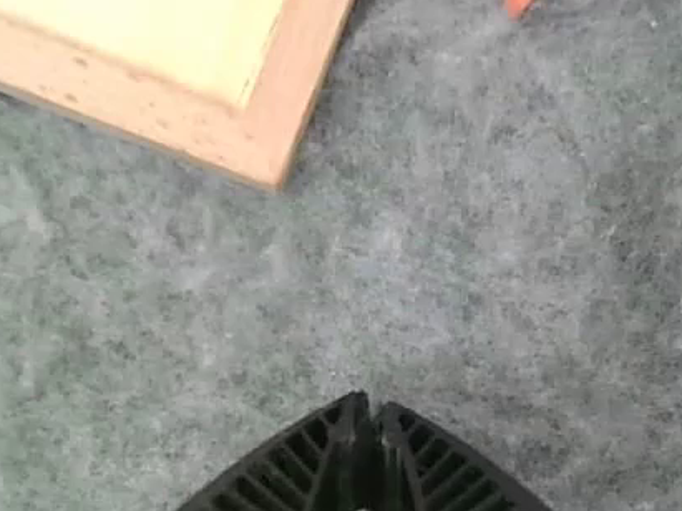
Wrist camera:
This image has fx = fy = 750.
> How far into the scene is pixel (662, 63), counting from the camera (mm)? No need to be exact. Write numbers in words.
one hundred forty-four millimetres
> Estimate the distance between the camera and pixel (380, 223). (in mm) No need to be exact. Write numbers in words.
one hundred thirty-nine millimetres
> Range to pixel (477, 269) (mm)? No need to be exact. Write numbers in words.
one hundred thirty-eight millimetres
